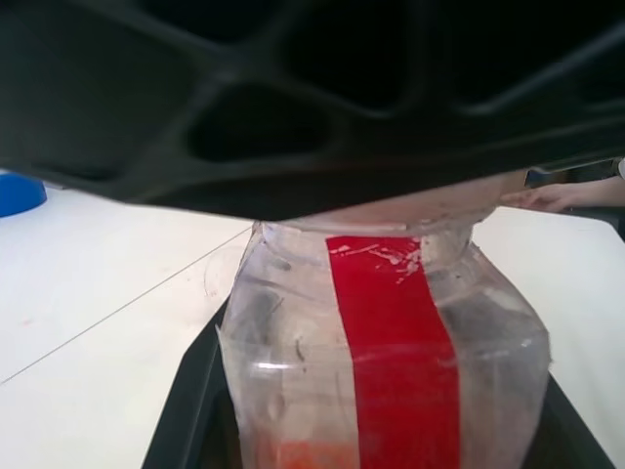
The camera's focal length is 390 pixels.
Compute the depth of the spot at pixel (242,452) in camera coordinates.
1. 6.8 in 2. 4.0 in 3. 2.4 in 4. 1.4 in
3. 2.4 in
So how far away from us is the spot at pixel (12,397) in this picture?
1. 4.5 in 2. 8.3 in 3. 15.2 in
2. 8.3 in
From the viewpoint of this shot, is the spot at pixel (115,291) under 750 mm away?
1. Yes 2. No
1. Yes
